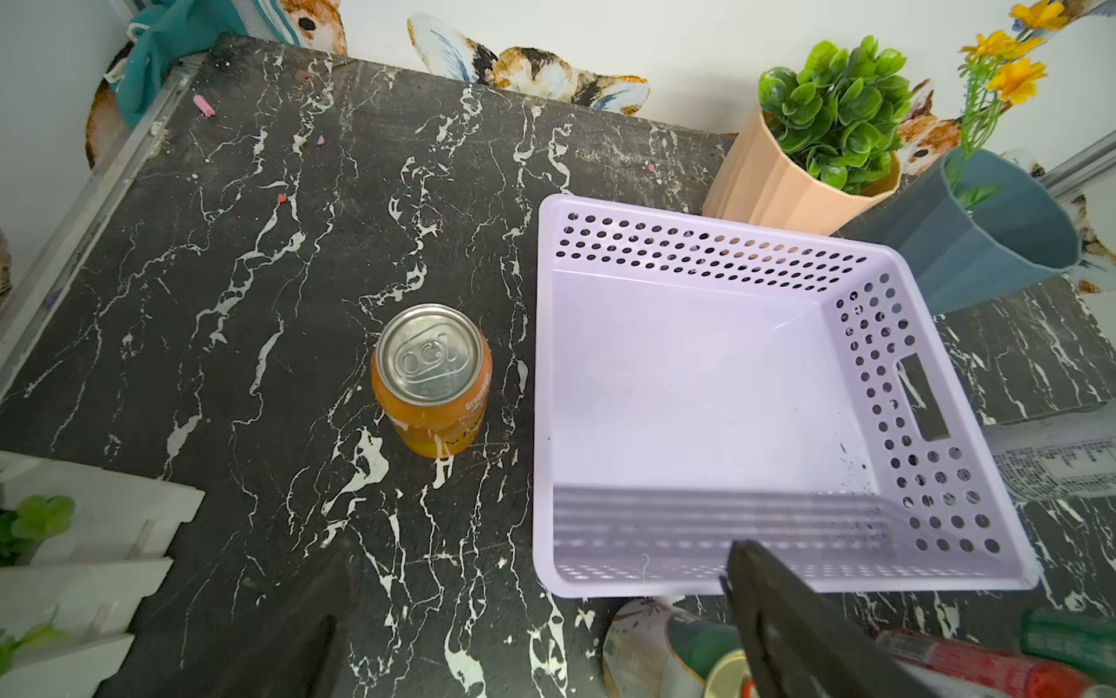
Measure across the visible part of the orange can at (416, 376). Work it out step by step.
Physical size ≈ 6.0 cm
Edges: (371, 365), (488, 394)
Size in pixels = √((488 − 371)² + (394 − 365)²) = 121 px
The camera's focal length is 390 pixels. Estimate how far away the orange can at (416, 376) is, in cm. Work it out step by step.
Depth = focal length × physical size / size in pixels = 390 × 6.0 / 121 = 19.3 cm
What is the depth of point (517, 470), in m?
0.30
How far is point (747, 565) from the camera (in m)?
0.08
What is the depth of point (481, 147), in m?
0.42
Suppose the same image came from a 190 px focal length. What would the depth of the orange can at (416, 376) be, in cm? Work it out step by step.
Depth = focal length × physical size / size in pixels = 190 × 6.0 / 121 = 9.4 cm
